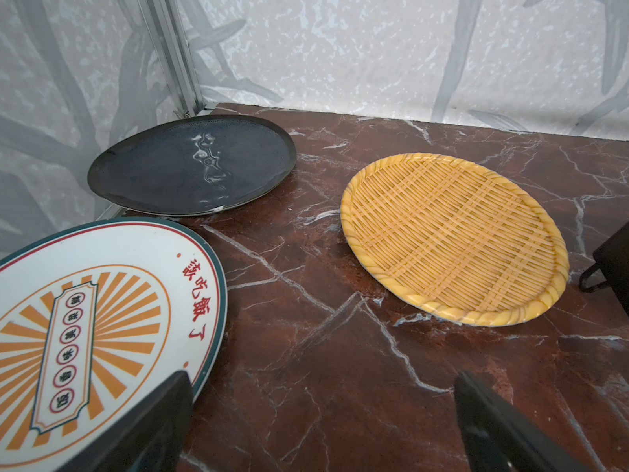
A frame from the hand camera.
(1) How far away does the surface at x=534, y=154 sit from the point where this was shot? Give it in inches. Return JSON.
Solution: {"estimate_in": 13}
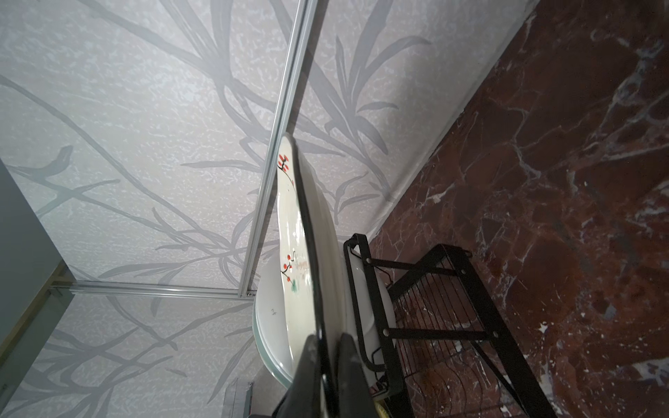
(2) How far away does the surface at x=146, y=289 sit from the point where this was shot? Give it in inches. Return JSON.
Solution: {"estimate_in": 35}
